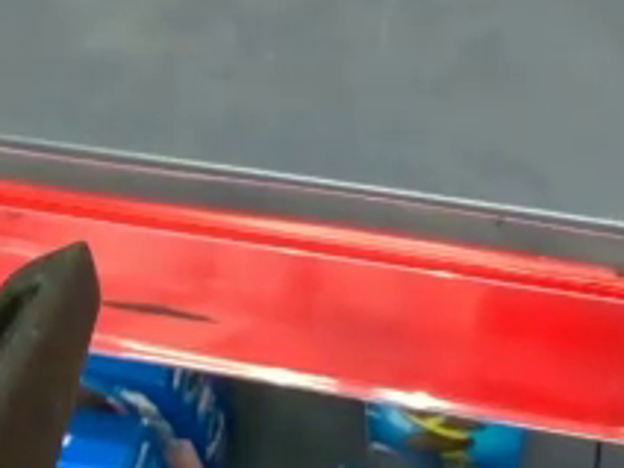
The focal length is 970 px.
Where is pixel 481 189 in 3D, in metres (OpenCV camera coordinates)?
(0.037, -0.009, 0.205)

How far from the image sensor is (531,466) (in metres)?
0.59

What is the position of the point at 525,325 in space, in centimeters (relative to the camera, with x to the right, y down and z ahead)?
(4.6, 2.0, 20.3)

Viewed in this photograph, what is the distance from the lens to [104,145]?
22.7 centimetres

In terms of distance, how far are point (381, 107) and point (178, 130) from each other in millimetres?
47

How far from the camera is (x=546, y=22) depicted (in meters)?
0.23

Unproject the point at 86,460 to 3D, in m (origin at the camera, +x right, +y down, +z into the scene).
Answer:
(-0.116, 0.119, 0.506)

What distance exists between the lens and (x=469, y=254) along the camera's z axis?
0.20 meters

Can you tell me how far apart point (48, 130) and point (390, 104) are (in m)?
0.08

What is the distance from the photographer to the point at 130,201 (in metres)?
0.22

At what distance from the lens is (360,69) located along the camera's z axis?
0.763ft

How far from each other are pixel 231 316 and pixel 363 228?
0.129 ft

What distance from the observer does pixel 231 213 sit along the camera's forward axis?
0.713 feet

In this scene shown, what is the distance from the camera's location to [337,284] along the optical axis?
211 millimetres

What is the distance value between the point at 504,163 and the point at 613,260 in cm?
3.3

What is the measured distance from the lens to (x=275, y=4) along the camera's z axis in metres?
0.25
